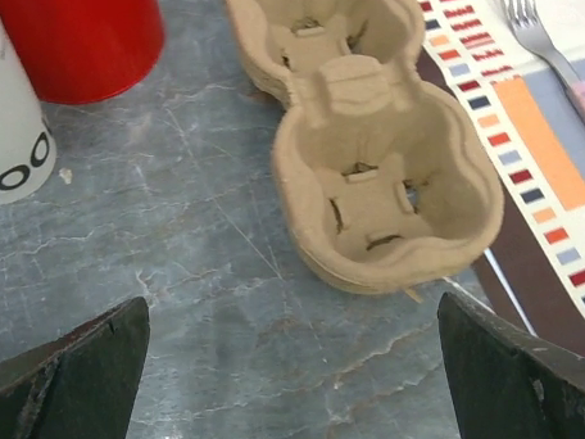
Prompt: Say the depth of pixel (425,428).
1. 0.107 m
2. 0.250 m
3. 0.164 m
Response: 2. 0.250 m

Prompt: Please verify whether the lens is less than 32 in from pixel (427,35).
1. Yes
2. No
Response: 1. Yes

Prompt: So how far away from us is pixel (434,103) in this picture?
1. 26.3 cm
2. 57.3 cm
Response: 1. 26.3 cm

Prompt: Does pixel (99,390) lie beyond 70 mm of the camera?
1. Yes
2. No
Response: 1. Yes

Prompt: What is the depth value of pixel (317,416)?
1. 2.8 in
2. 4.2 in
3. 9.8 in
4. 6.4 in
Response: 3. 9.8 in

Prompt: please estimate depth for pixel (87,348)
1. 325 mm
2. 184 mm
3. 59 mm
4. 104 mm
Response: 4. 104 mm

